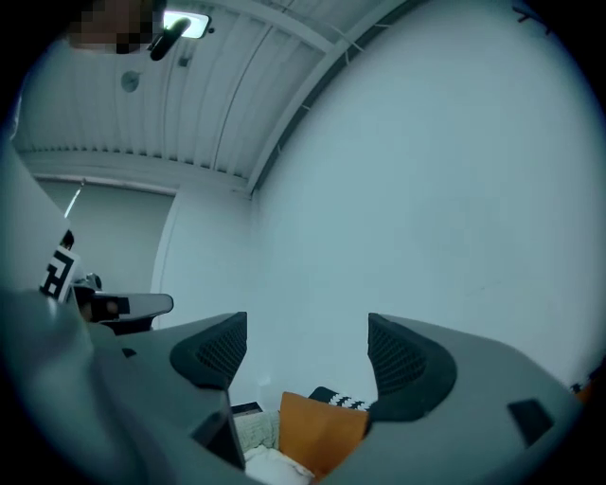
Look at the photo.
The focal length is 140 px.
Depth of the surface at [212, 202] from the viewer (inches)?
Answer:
About 65.5 inches
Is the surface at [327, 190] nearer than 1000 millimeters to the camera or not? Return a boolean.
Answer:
True
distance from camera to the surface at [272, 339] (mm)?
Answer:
About 1085 millimeters
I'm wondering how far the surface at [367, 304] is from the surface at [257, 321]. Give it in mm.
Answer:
About 1314 millimeters
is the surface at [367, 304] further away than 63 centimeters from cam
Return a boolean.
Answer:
False
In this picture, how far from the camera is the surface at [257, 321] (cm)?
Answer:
About 140.0 centimeters
